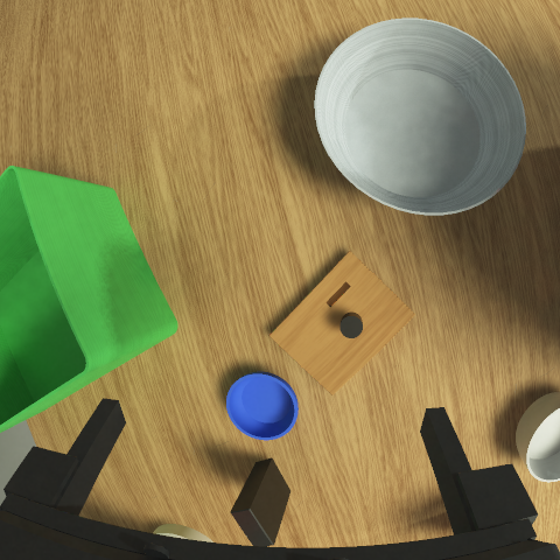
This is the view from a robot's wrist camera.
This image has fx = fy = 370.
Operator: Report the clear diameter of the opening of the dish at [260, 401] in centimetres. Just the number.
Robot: 5.3
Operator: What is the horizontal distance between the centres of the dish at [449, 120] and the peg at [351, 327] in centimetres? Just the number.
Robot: 15.2
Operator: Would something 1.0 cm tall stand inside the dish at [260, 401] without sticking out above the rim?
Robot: yes
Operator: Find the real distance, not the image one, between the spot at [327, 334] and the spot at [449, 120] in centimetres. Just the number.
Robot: 18.8
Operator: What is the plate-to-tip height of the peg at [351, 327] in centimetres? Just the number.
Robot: 1.6
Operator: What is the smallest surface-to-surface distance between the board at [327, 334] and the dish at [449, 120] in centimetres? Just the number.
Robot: 4.6
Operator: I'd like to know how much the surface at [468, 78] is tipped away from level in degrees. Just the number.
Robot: 69
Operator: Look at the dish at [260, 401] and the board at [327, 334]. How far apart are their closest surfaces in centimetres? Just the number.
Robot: 1.7
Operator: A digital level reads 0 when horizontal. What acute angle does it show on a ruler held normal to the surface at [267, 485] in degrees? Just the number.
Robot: 0
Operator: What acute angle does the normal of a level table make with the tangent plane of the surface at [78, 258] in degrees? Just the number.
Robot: 0
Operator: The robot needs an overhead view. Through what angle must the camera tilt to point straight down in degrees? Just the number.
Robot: 12
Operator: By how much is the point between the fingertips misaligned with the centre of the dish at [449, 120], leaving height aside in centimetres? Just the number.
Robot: 16.0
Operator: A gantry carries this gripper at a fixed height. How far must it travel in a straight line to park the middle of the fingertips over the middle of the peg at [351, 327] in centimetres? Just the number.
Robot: 2.2
